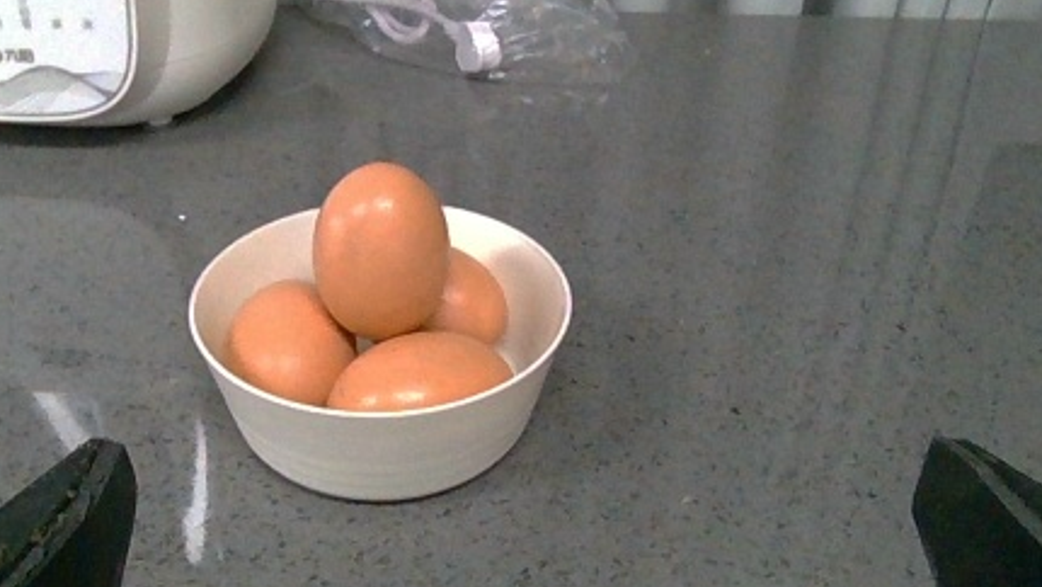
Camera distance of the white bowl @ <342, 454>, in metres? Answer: 0.270 metres.
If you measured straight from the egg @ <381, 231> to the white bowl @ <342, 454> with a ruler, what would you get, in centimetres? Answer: 6.5 centimetres.
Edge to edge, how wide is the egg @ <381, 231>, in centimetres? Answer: 4.0 centimetres.
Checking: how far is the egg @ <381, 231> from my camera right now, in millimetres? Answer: 282 millimetres.
